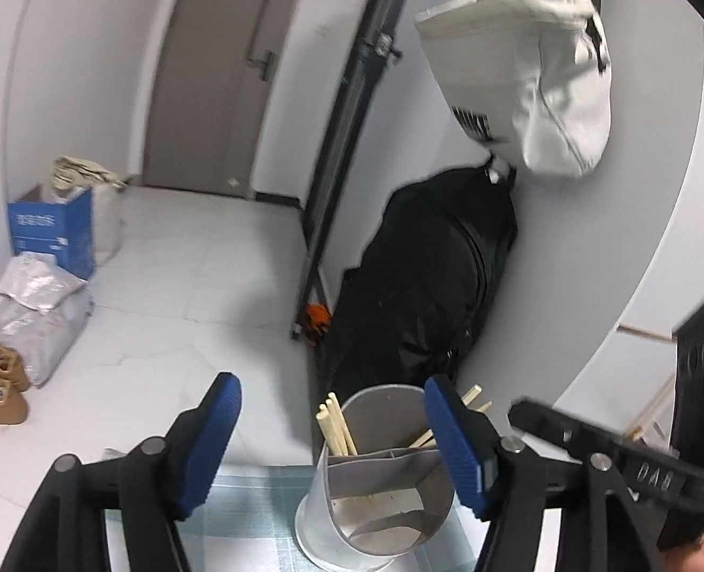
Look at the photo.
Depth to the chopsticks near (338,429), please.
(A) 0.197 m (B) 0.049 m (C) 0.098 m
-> A
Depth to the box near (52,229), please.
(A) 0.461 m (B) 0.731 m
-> B
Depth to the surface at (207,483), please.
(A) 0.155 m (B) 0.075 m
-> B
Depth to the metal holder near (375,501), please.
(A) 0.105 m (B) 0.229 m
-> B
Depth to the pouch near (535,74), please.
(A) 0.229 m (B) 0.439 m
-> A
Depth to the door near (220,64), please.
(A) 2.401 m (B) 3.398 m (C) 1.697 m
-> C
